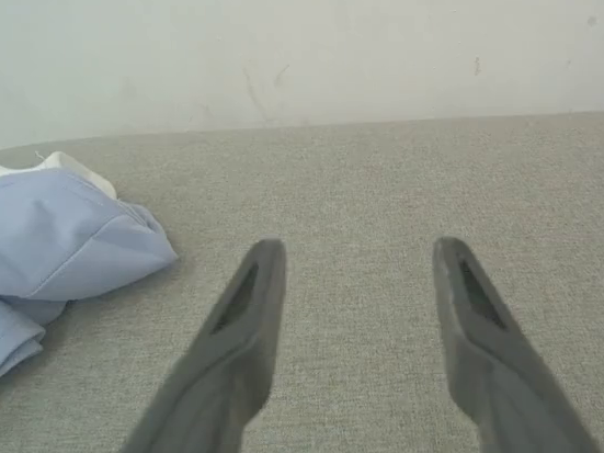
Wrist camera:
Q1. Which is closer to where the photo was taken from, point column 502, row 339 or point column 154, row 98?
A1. Point column 502, row 339.

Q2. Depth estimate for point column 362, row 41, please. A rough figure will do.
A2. 0.59 m.

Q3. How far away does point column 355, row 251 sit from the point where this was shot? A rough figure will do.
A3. 0.33 m.

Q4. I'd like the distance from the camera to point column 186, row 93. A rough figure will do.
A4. 0.65 m.

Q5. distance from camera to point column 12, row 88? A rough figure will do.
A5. 0.67 m.

